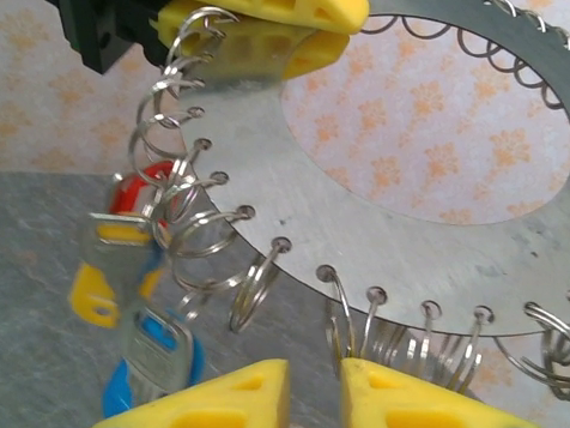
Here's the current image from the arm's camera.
**Question:** Depth estimate for point (72,106), please. Roughly is fine.
**Answer:** From the lens, point (72,106) is about 69 centimeters away.

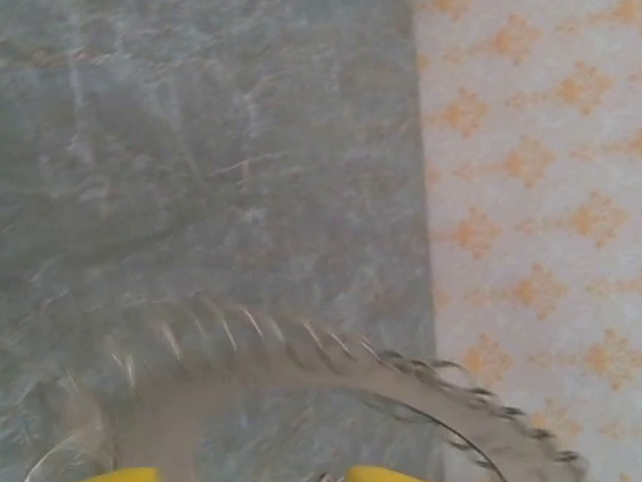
**Question:** Depth estimate for point (62,471), please. Roughly is fine.
**Answer:** From the lens, point (62,471) is about 25 centimeters away.

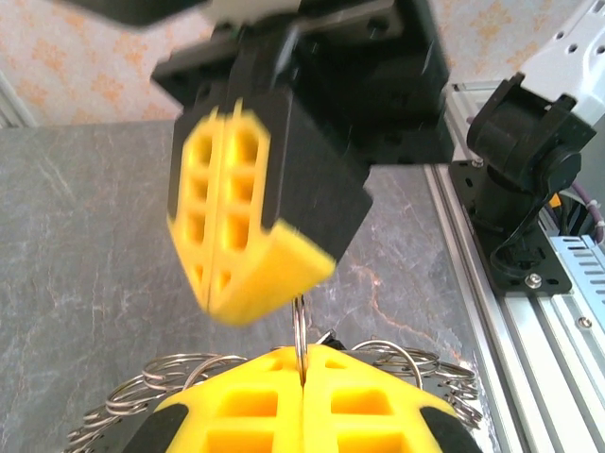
**Question:** Depth estimate for point (397,31), please. Roughly is fine.
**Answer:** From the lens, point (397,31) is about 10 centimeters away.

